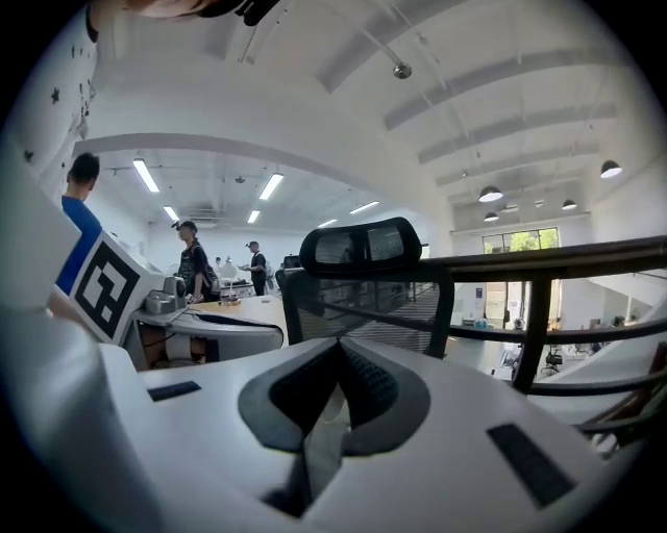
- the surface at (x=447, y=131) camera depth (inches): 97.6
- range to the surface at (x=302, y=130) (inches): 58.6
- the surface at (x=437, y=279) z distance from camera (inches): 15.3
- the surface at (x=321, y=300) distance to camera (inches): 19.7
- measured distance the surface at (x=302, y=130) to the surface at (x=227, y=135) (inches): 33.8
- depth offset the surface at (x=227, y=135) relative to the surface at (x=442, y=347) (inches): 24.5
